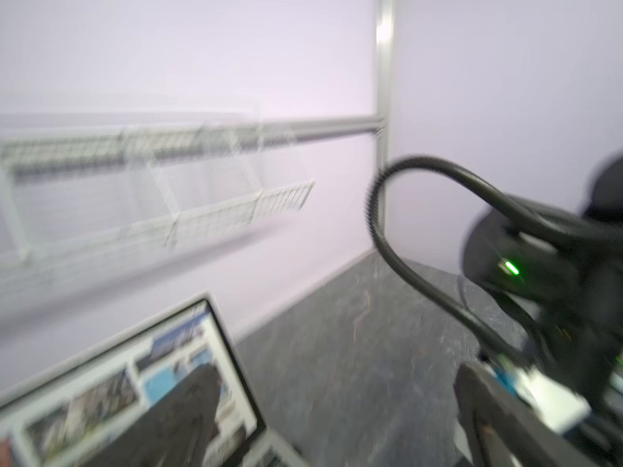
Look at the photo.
> What's the distance to the screen at [109, 388] from the camera position? Say it as you would aloud.
twenty-nine centimetres
> What's the spatial distance between pixel [514, 186] and the screen at [109, 388]? Say it as you would aloud.
eighty centimetres
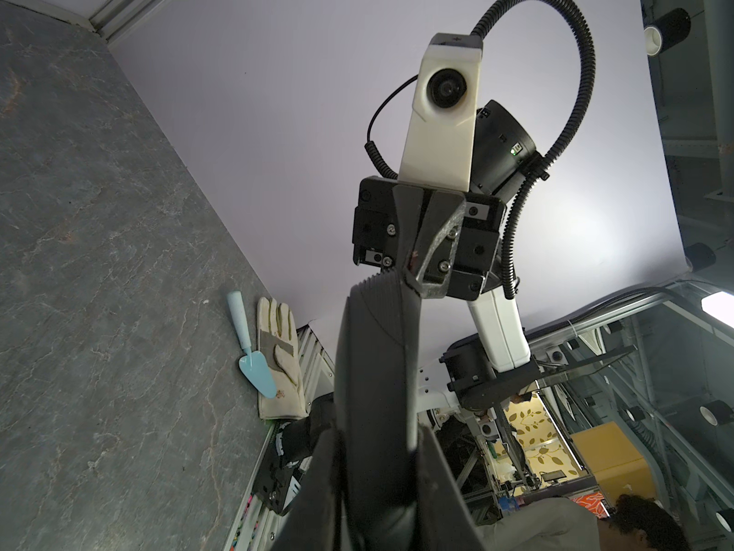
> What's the distance to the blue trowel at [258, 375] from the camera position? Say it as you would aloud.
fifty-seven centimetres
> What's the spatial distance between the blue trowel at [258, 375] and pixel [488, 298]? Say it as you would aloud.
forty-three centimetres
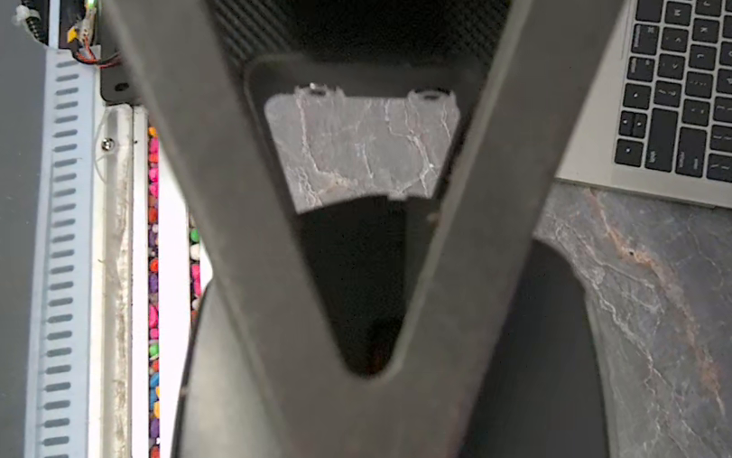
> What's the distance to pixel [89, 303] from the camera position? Say it as you would aloud.
forty-one centimetres
> What's the spatial distance between pixel [720, 226] and pixel [132, 8]? Say it as you would aloud.
forty centimetres
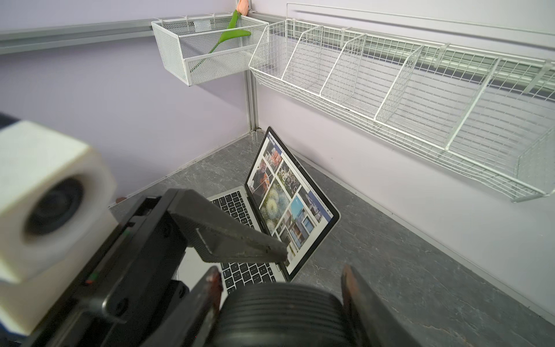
> What's the distance to pixel [64, 115] from the camera position? Say it as you would aloud.
forty-six centimetres
> What's the spatial distance between pixel [64, 115] and pixel [454, 222]? Say it as you would aloud.
ninety-six centimetres
